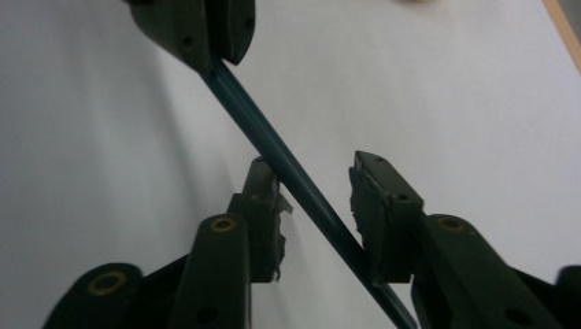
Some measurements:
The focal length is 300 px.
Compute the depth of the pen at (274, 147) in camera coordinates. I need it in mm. 74
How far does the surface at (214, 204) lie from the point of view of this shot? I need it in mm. 127
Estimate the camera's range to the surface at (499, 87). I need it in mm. 228
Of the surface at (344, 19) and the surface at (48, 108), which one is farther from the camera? surface at (344, 19)
